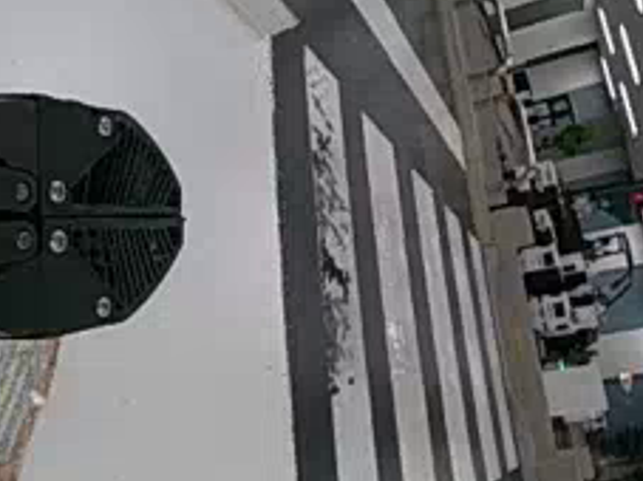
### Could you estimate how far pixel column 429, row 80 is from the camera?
roughly 576.0 centimeters

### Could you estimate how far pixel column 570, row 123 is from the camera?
roughly 1431.4 centimeters

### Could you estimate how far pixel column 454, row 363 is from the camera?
roughly 436.0 centimeters

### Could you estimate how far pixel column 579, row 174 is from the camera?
roughly 1418.8 centimeters

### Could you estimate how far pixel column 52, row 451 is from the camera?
roughly 34.9 centimeters

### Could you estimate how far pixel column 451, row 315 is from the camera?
roughly 460.9 centimeters

